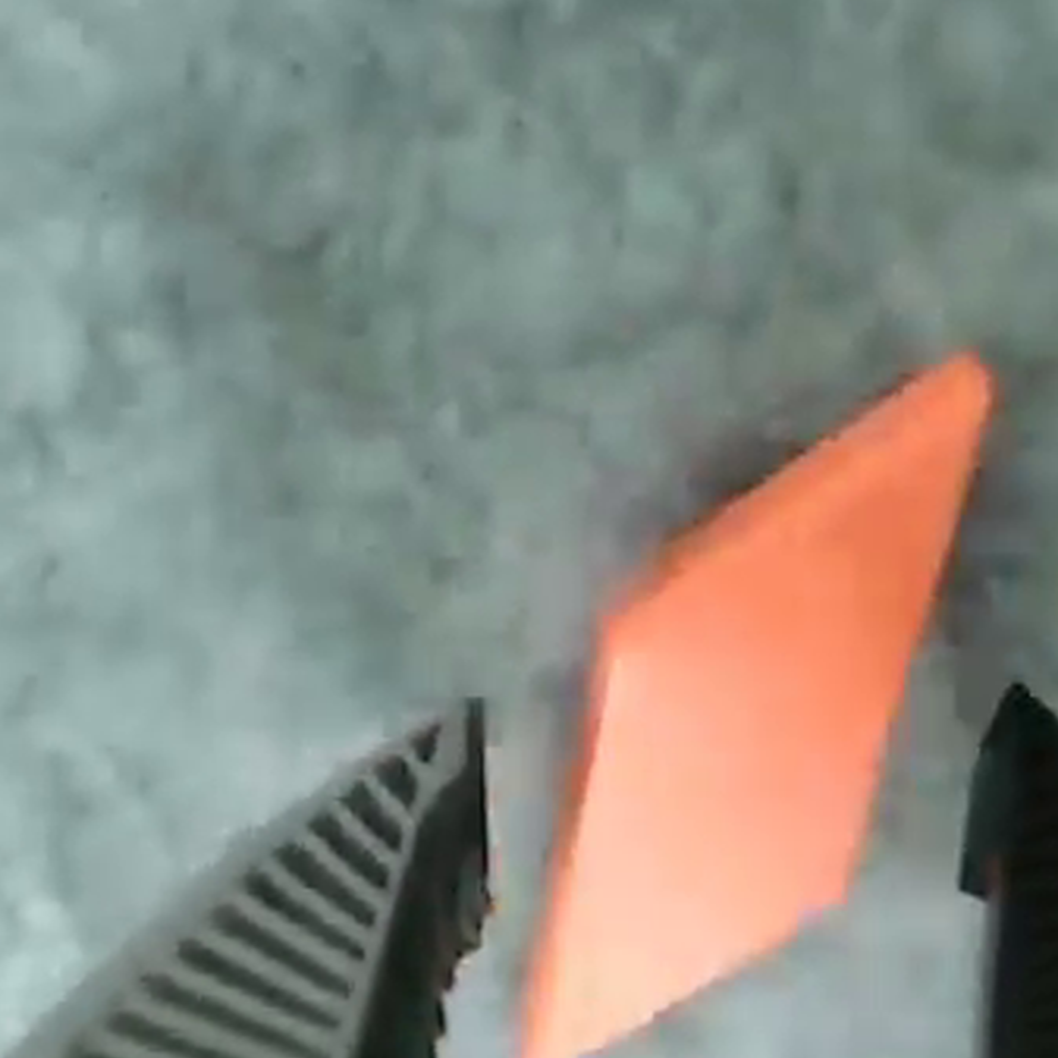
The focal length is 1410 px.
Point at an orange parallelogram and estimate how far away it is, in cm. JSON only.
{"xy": [751, 707], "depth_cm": 11.3}
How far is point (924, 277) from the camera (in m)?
0.108
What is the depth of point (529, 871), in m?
0.128
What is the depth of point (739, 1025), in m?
0.137
